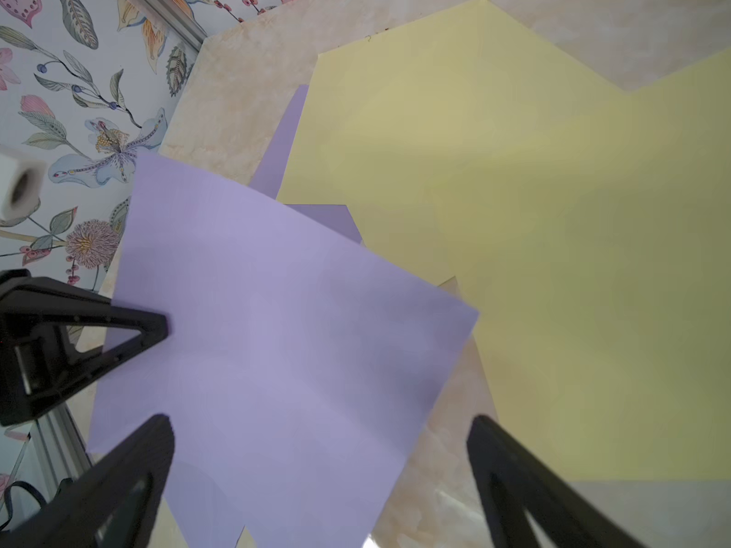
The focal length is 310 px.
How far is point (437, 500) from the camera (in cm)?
19.7
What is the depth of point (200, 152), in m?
0.52
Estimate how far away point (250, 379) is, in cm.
16.5
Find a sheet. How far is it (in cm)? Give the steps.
Position in the image: (607, 230)
Opposite edges: (602, 106), (602, 479)
Size in pixels = 479 - 106 = 373 px
Real size ≈ 21.3 cm
Distance = focal length · real size / size in pixels = 310 · 21.3 / 373 = 17.7 cm
